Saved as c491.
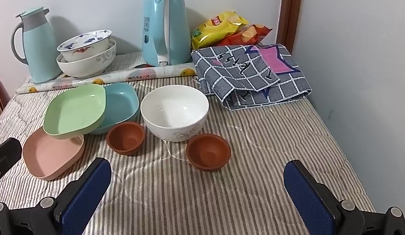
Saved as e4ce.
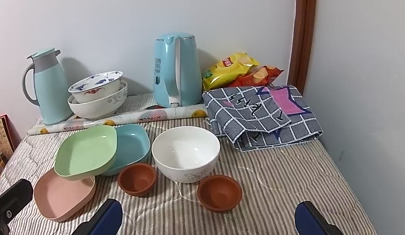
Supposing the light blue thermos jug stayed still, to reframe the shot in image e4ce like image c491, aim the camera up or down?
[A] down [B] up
A
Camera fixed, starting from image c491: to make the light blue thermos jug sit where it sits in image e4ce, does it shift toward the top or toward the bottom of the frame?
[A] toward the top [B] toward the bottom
B
